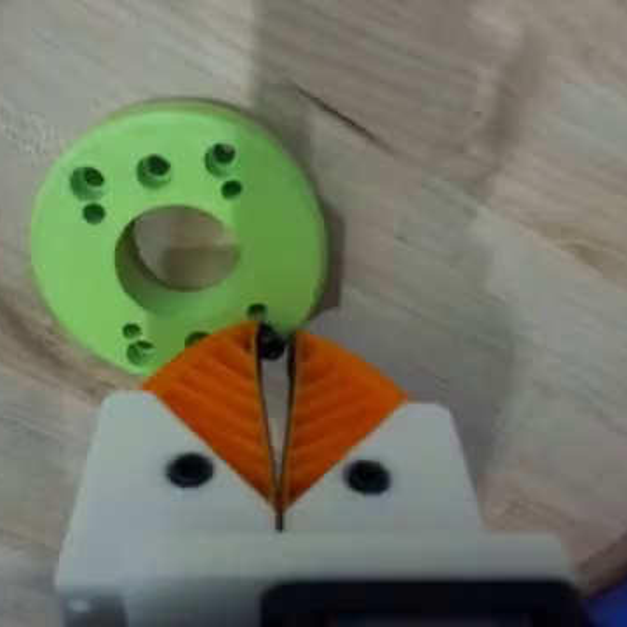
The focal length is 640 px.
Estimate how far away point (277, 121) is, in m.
0.19
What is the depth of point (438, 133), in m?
0.19
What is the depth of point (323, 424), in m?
0.16
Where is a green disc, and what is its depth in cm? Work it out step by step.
Position in the image: (178, 154)
Edges: (36, 271), (311, 187)
Apparent span = √((311 − 36)² + (271 − 187)²) = 288 px
Real span ≈ 8.5 cm
Depth = focal length × real span / apparent span = 640 × 8.5 / 288 = 18.9 cm
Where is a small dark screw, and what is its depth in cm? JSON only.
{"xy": [368, 476], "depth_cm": 13.4}
